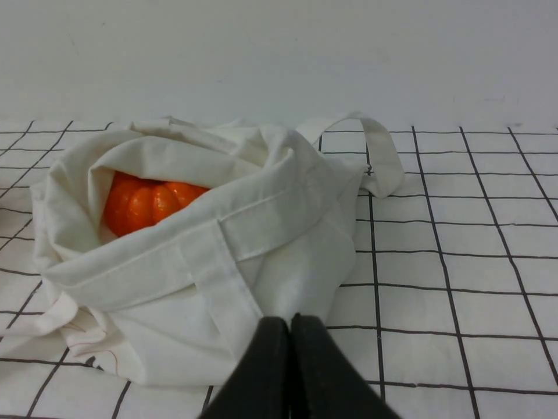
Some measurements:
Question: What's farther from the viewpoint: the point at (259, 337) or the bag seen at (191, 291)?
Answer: the bag seen at (191, 291)

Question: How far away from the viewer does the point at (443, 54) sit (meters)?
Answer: 0.518 m

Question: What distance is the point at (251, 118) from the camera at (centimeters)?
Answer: 59.6 cm

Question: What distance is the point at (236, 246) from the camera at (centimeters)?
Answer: 27.6 cm

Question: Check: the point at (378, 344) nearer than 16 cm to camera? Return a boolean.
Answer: false

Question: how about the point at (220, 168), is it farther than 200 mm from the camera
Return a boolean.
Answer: true

